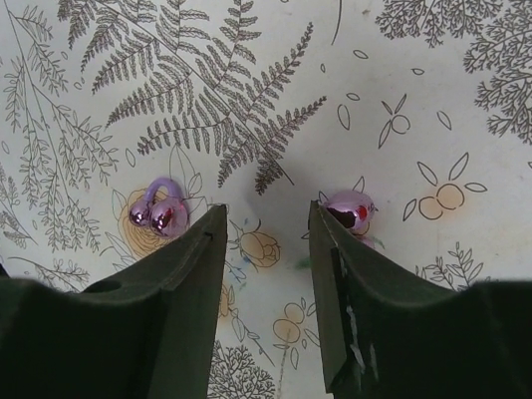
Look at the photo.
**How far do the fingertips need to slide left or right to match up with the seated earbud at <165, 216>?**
left by 4.5cm

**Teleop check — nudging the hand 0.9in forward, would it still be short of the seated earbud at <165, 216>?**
nope

